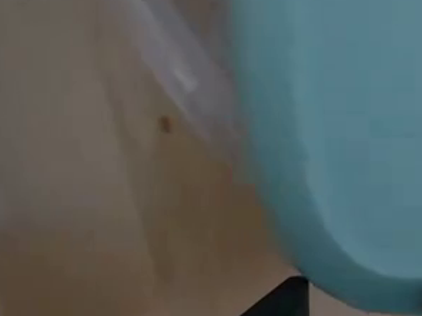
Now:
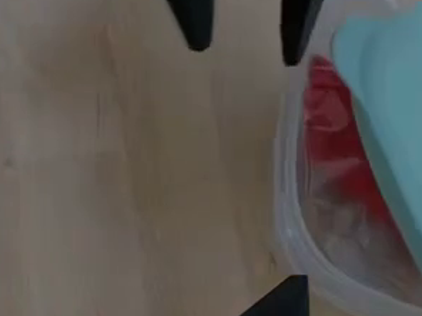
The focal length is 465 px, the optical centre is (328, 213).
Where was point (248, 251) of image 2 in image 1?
[122, 114]
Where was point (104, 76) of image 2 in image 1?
out of view
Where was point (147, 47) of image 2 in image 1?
out of view
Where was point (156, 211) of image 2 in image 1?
out of view
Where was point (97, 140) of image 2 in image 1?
out of view
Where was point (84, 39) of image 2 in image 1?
out of view
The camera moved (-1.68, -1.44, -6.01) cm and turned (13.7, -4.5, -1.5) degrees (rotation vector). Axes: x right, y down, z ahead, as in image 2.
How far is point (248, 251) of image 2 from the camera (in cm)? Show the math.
Match in image 1: (122, 114)
Lens distortion: small
With the camera's turn undone = (122, 114) rotated by (-13.7, 4.5, 1.5) degrees = (170, 223)
Shift in x = 170 − 248 = -78 px
Pixels from centre = 170 − 328 = -158 px
Depth = (focal length × move right − pixels from centre × move ahead) ÷ shift = (465 × (-1.68) − (-158) × (-6.01)) ÷ (-78) = (-781.2 − 949.58) ÷ (-78) = -1730.78 ÷ (-78) = 22.2 cm
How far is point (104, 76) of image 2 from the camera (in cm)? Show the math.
Match in image 1: out of view, so can't triangulate
Estimated depth ≈ 21.2 cm
